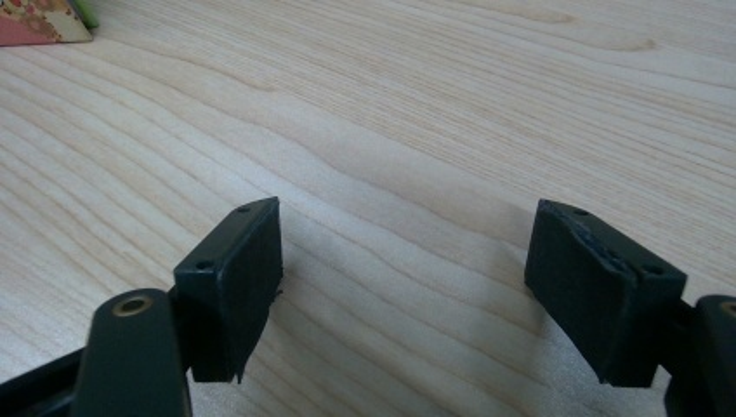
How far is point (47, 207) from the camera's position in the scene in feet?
0.385

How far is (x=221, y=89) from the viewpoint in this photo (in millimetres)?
141

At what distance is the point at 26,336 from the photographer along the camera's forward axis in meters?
0.100

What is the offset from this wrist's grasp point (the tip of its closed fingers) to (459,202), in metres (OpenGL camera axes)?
(0.020, 0.008, -0.005)

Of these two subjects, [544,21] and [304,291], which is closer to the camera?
[304,291]

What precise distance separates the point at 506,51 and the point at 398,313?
0.113 metres

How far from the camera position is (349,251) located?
0.362 ft

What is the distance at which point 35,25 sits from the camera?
0.148 metres

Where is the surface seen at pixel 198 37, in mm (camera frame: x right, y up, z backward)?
(-70, 70, -155)

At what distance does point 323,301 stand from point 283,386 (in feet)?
0.076

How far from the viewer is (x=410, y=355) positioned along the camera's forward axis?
0.319ft

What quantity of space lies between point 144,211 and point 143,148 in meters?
0.025

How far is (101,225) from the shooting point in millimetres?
115

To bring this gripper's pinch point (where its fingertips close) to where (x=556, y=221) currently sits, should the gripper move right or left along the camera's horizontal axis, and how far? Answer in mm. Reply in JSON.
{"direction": "right", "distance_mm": 31}

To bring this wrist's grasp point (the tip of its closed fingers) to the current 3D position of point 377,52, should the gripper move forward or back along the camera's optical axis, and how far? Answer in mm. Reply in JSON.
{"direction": "forward", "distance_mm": 37}

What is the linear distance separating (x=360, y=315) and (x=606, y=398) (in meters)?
0.064

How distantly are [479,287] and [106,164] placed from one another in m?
0.126

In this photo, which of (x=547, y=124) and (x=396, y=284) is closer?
(x=396, y=284)

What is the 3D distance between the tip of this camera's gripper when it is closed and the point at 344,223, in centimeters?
1.6

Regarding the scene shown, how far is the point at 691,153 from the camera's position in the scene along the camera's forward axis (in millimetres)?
126

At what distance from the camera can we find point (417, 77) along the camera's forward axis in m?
0.143

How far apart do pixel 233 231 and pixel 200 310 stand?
0.016 metres

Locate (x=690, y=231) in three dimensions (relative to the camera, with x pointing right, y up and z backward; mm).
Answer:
(97, -7, -113)

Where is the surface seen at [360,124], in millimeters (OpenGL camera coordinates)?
(-3, 29, -132)

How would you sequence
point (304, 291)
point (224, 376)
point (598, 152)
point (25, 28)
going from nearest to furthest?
1. point (224, 376)
2. point (304, 291)
3. point (598, 152)
4. point (25, 28)

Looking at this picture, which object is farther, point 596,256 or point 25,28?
point 25,28

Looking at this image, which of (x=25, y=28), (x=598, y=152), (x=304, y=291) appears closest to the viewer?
(x=304, y=291)
